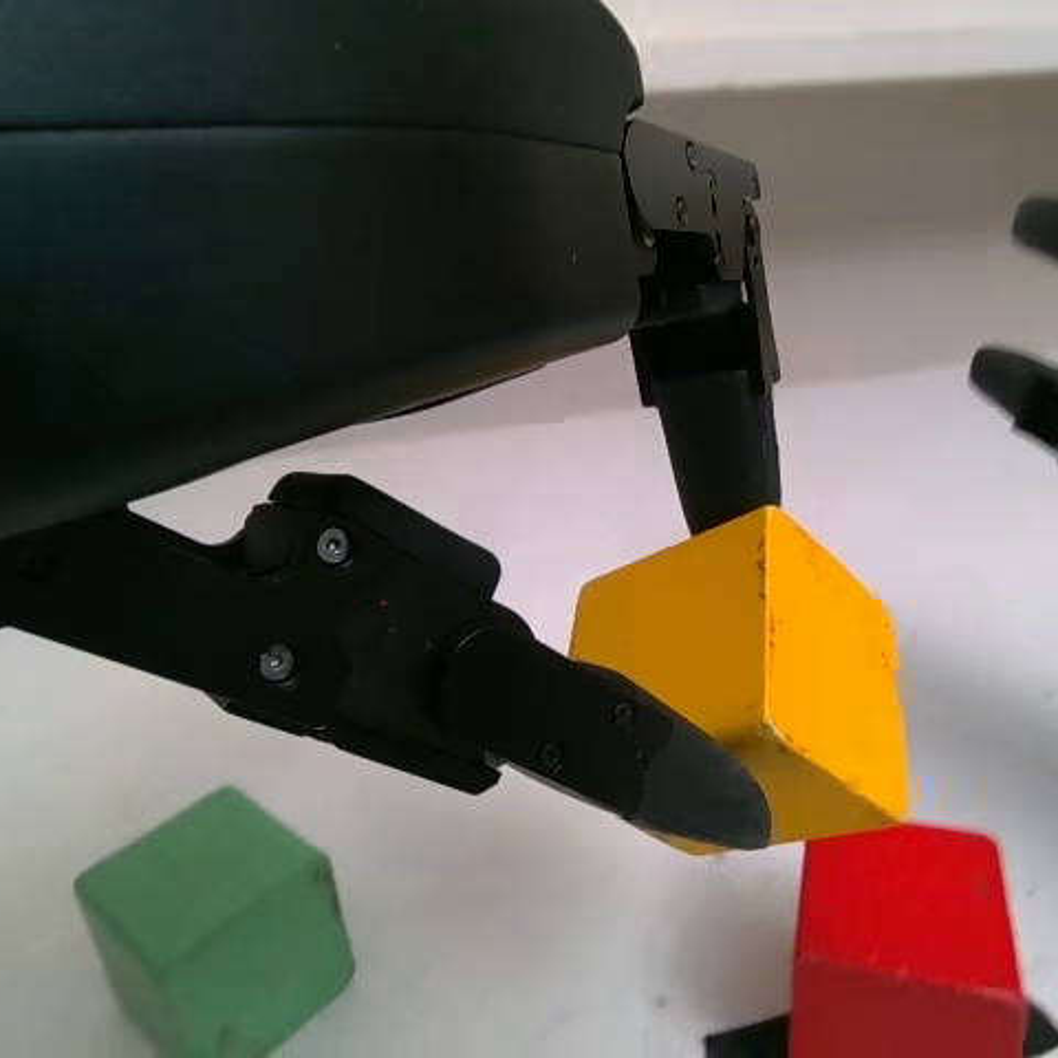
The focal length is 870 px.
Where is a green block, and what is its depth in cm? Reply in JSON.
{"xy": [217, 922], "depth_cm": 19.2}
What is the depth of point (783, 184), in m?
0.515
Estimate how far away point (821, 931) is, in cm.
18.5
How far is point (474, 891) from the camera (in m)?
0.248
